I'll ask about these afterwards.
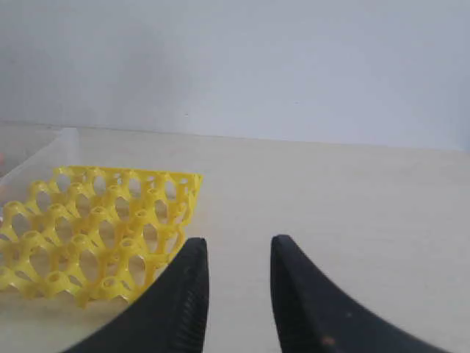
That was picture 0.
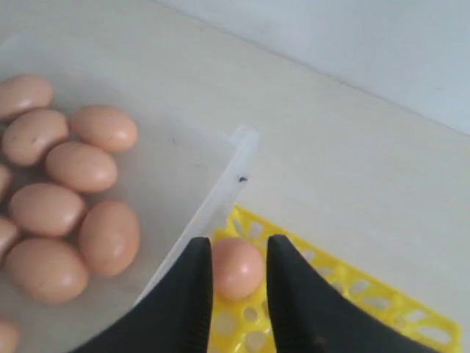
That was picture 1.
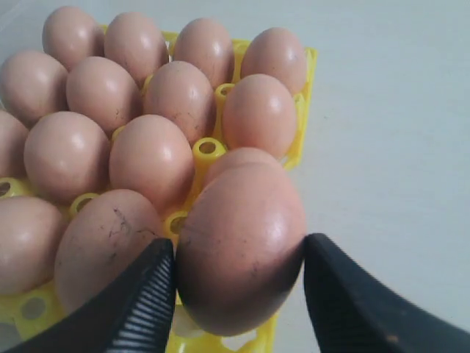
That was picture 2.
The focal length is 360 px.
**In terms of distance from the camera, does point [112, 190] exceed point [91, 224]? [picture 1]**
yes

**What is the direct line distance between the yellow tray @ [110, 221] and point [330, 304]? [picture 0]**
Around 0.357 m.

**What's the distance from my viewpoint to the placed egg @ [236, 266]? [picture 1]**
Somewhere near 0.237 m.

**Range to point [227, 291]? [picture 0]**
Roughly 0.365 m from the viewpoint.

